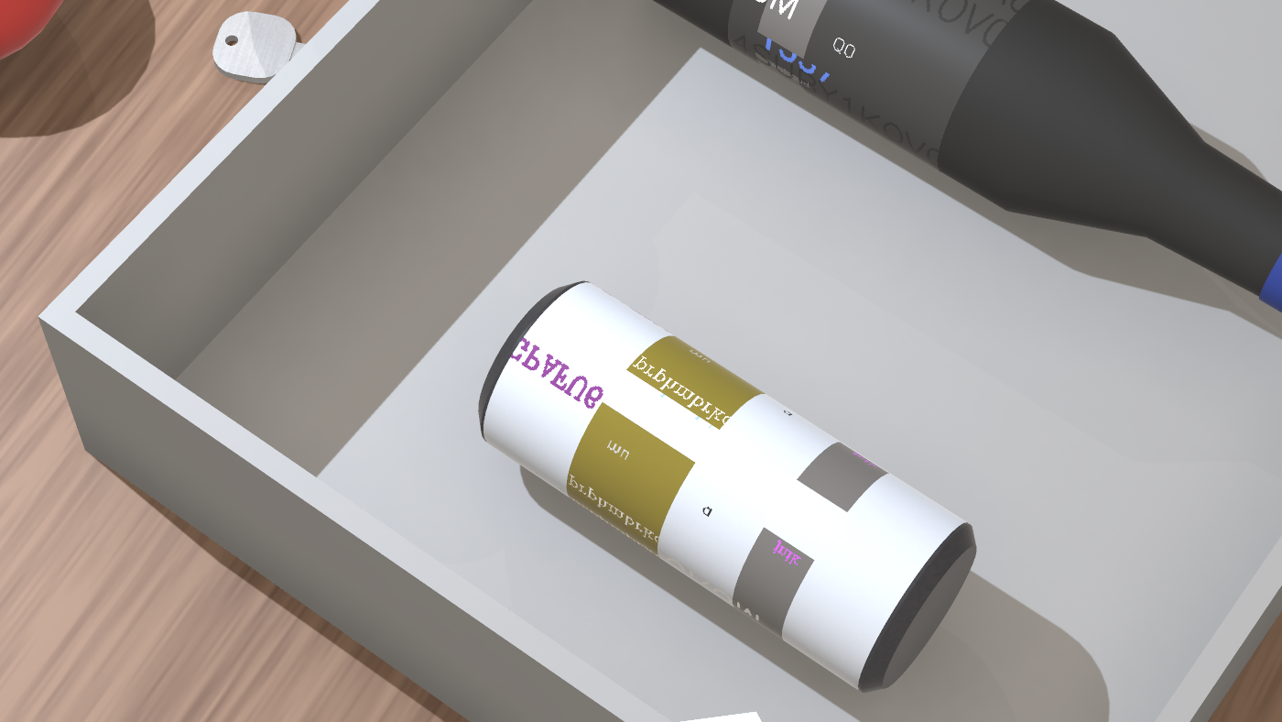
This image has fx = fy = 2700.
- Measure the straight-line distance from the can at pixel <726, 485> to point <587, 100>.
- 170 millimeters
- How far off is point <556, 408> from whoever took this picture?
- 721 millimeters
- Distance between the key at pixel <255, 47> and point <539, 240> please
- 114 millimeters
